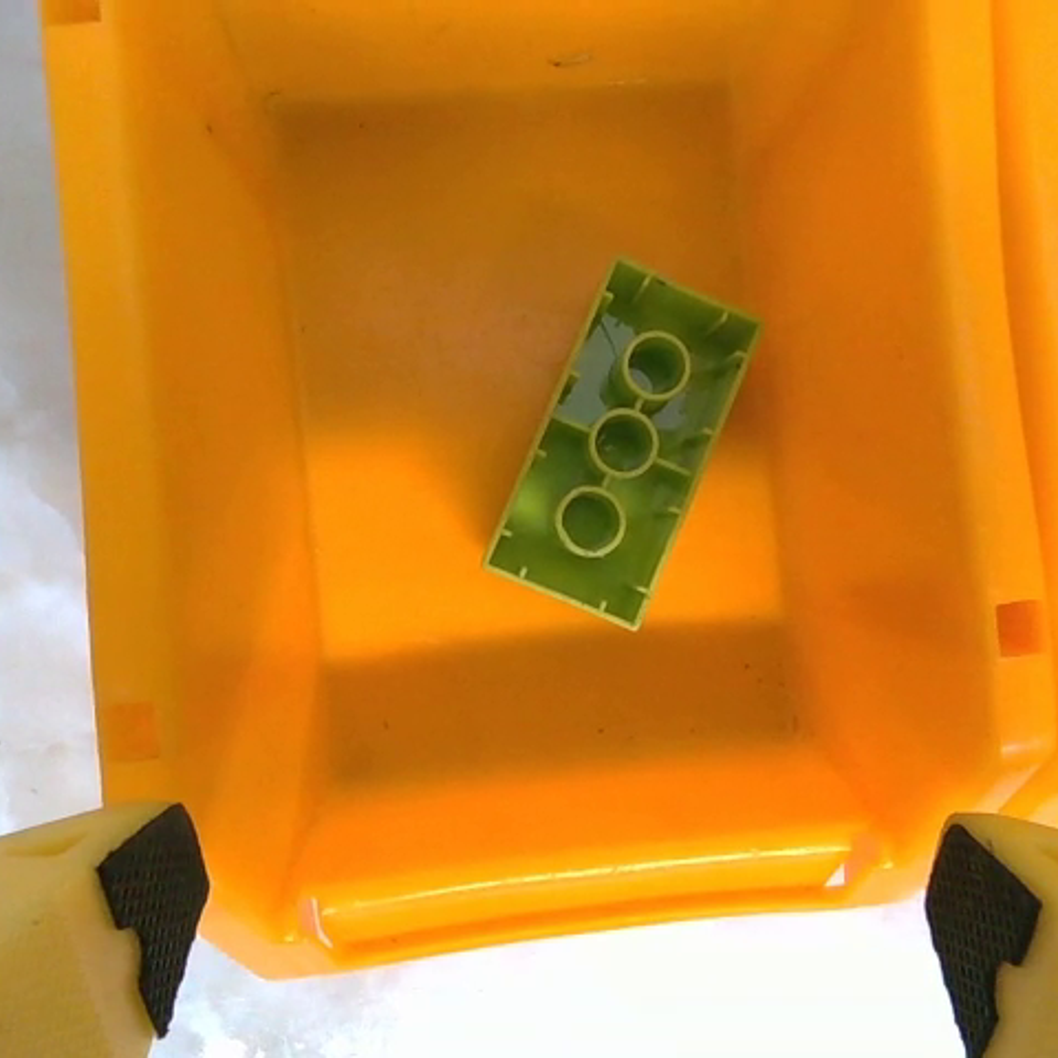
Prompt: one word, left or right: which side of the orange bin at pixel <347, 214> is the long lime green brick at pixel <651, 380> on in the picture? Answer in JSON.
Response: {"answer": "right"}

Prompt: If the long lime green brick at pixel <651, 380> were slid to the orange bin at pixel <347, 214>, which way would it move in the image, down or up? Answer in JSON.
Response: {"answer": "up"}

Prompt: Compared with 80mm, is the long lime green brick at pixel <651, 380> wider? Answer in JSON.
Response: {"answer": false}

